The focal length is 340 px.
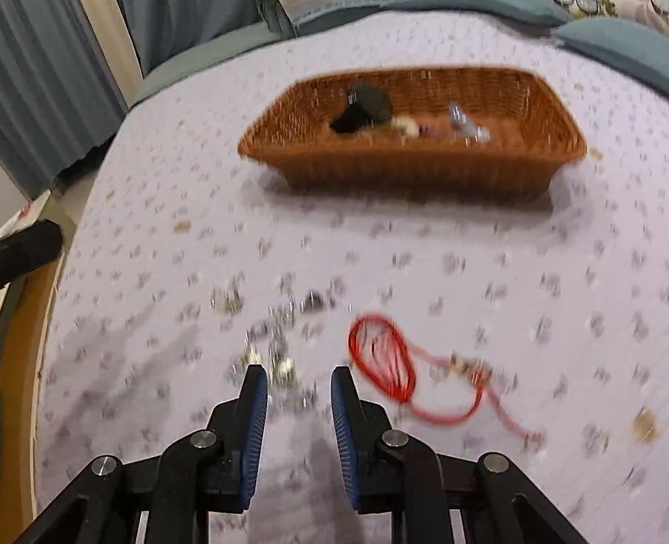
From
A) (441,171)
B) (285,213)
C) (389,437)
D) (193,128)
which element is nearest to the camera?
(389,437)

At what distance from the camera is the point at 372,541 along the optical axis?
0.363ft

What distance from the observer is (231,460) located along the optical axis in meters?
0.069

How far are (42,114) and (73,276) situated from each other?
86.98 inches

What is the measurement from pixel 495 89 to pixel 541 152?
17.4 cm

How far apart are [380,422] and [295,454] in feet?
0.271

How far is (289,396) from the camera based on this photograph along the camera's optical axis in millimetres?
172

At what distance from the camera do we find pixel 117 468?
0.187ft

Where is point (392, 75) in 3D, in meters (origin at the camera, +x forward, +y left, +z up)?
(0.331, -0.072, 0.223)

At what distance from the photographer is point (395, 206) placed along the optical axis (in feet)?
0.868

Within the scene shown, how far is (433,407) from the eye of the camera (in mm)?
153

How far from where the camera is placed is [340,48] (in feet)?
2.199

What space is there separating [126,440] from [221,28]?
95.11 inches

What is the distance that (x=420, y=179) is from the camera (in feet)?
0.847

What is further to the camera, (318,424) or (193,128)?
(193,128)

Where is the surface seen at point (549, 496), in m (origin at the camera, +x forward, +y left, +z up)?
(0.104, -0.104, -0.100)

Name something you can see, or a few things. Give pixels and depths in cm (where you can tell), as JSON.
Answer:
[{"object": "blurred silver chain", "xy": [279, 358]}, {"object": "clear tube", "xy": [464, 124]}, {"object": "brown wicker basket", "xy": [410, 173], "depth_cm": 25.2}, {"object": "red cord bracelet", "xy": [383, 353]}, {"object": "black watch", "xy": [364, 108], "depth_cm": 26.8}]

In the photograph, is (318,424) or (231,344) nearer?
(318,424)
